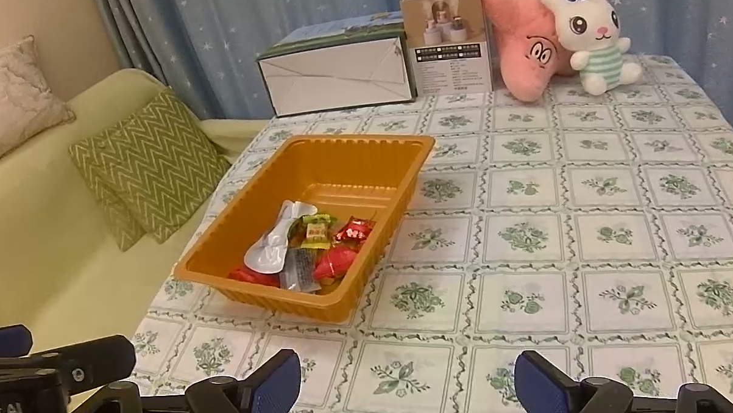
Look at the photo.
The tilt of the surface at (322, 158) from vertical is 14°.
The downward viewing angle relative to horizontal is 36°.
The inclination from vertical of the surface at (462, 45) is 3°.
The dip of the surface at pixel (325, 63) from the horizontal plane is 85°.
